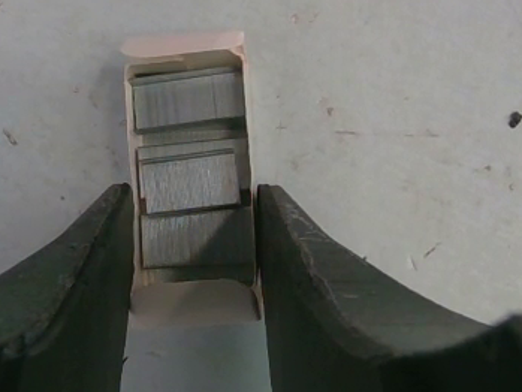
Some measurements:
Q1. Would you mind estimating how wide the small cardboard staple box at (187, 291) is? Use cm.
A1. 2.8 centimeters

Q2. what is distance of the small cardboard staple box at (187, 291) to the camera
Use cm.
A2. 14.6 centimeters

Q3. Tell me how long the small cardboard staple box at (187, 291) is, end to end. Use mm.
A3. 66 millimeters

